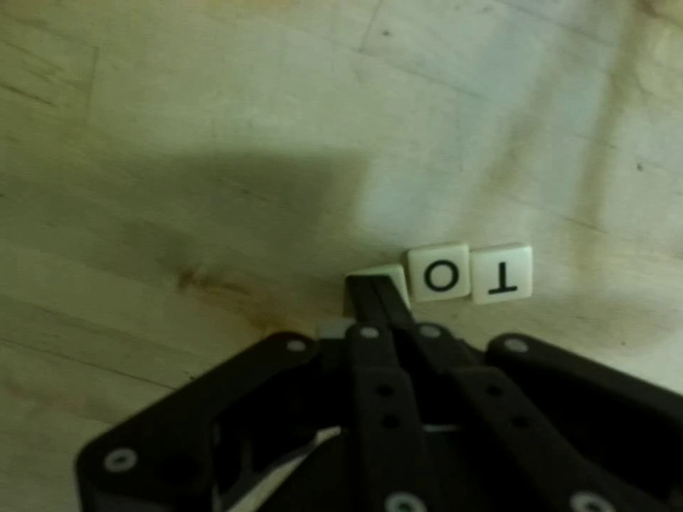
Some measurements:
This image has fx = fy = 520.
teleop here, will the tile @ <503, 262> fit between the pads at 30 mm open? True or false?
true
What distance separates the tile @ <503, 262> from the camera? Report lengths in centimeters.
16.7 cm
